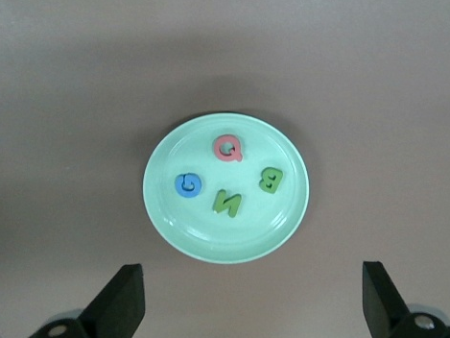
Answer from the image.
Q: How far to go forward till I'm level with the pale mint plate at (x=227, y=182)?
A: Estimated 11.9 inches.
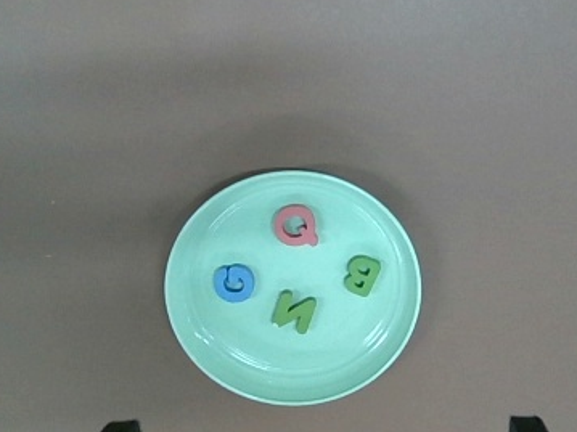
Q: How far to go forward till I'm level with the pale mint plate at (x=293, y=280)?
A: Estimated 13.4 inches.
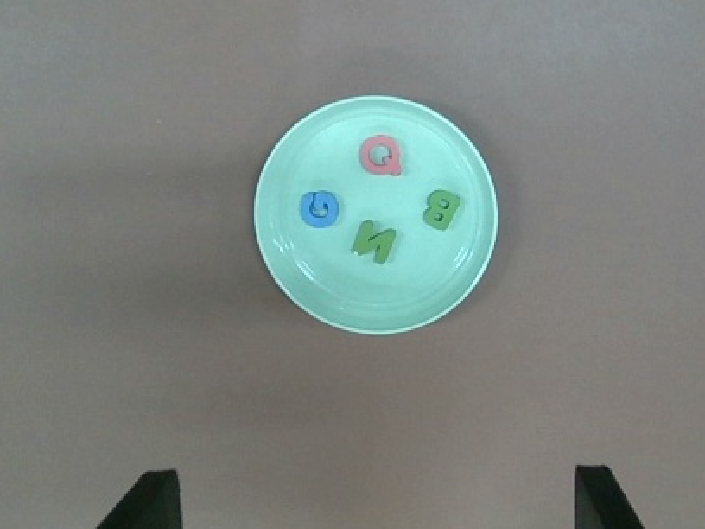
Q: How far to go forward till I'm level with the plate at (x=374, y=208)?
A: Estimated 16.2 inches.
